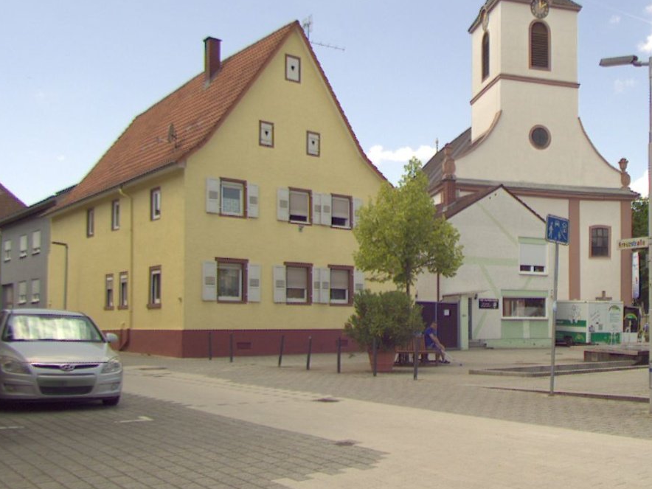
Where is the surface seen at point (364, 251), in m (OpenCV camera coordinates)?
(1.19, 0.22, 22.21)

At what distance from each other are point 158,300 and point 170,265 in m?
1.81

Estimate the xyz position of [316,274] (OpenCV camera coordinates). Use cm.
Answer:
(-33, 115, 2956)

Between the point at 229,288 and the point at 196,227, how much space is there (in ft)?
8.54

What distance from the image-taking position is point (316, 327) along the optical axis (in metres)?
29.4

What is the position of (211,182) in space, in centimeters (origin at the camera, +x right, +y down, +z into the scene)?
(-402, -212, 2747)

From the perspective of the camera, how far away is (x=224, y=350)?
2712 cm

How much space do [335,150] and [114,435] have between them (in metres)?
22.9

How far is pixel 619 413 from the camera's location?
32.9 feet

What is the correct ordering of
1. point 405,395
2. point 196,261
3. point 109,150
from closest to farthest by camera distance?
1. point 405,395
2. point 196,261
3. point 109,150

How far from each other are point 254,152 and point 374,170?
558 cm

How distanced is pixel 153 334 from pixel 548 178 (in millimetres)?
37811

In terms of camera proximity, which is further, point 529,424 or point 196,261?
point 196,261

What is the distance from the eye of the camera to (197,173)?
27255 mm

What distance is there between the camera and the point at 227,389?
14.9 m

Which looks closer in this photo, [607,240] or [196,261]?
[196,261]

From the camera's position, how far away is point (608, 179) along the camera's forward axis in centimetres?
5721

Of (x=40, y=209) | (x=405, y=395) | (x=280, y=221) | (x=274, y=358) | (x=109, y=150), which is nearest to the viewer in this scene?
(x=405, y=395)

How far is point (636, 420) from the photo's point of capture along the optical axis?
9276mm

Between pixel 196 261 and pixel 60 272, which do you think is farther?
pixel 60 272

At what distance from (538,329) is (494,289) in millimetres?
3389

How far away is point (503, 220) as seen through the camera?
122ft

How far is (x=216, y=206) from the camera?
27.4 m
